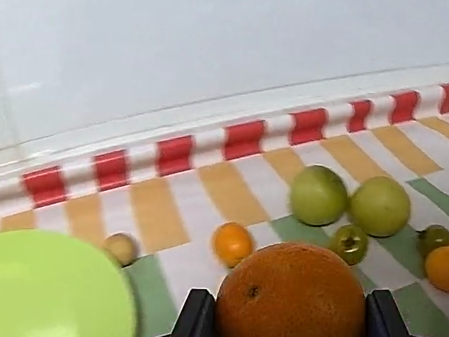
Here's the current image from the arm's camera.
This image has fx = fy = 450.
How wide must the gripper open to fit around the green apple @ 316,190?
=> 47 mm
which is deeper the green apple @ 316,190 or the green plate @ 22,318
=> the green apple
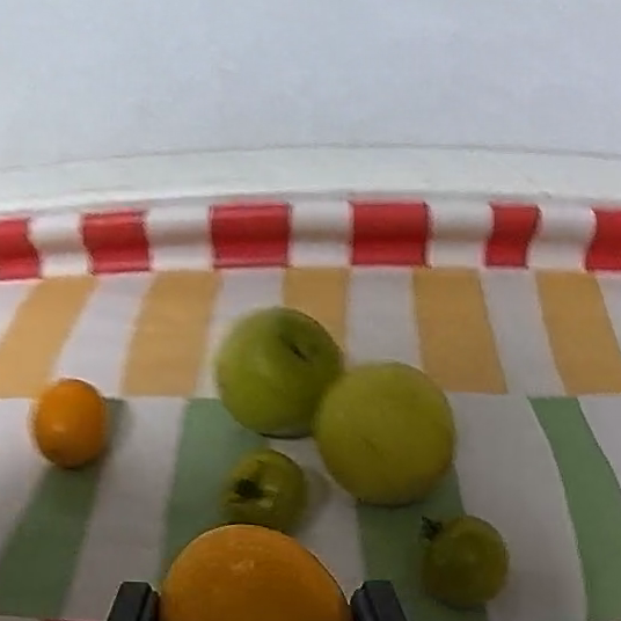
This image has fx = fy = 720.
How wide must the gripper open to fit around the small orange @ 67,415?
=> 31 mm
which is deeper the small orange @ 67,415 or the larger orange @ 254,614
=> the small orange
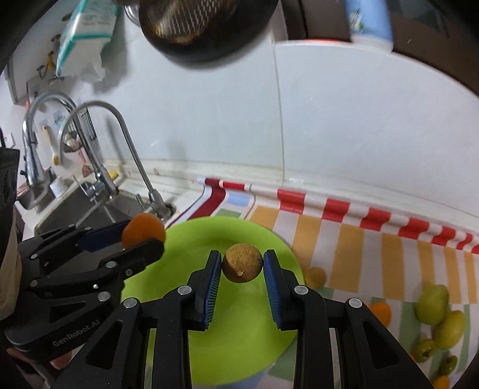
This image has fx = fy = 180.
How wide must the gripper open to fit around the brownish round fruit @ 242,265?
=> 25 mm
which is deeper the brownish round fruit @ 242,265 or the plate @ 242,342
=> the plate
